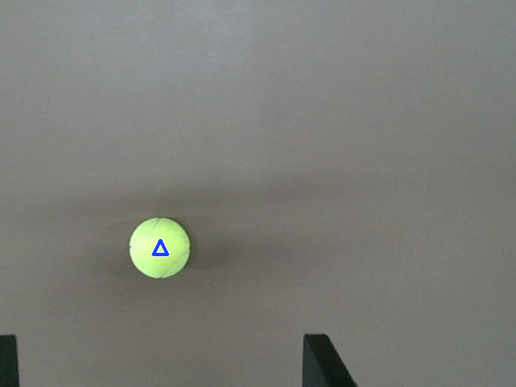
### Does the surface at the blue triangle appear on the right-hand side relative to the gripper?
no

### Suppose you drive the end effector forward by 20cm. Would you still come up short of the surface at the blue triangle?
yes

